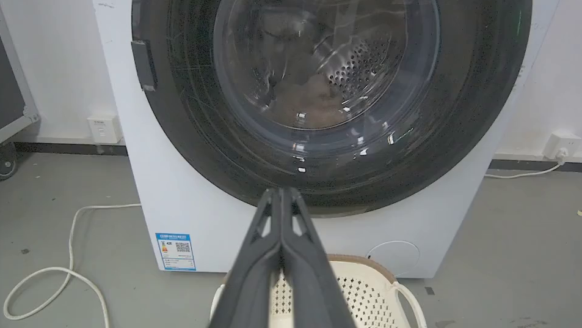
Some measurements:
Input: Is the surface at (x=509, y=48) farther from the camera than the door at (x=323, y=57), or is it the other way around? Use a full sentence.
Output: Ranking the surface at (x=509, y=48) and the door at (x=323, y=57) by depth, the farther comes out as the door at (x=323, y=57).
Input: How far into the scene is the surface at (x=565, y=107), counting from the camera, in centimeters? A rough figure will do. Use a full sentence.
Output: The surface at (x=565, y=107) lies at roughly 105 cm from the camera.
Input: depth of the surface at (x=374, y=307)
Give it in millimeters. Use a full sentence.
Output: The camera sees the surface at (x=374, y=307) at a depth of 543 mm.
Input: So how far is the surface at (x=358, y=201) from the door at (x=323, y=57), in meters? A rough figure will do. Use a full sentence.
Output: Taking depth into account, the surface at (x=358, y=201) and the door at (x=323, y=57) are 0.23 m apart.
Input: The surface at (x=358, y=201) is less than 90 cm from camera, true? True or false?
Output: true
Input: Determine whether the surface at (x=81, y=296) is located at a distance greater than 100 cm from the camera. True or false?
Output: false
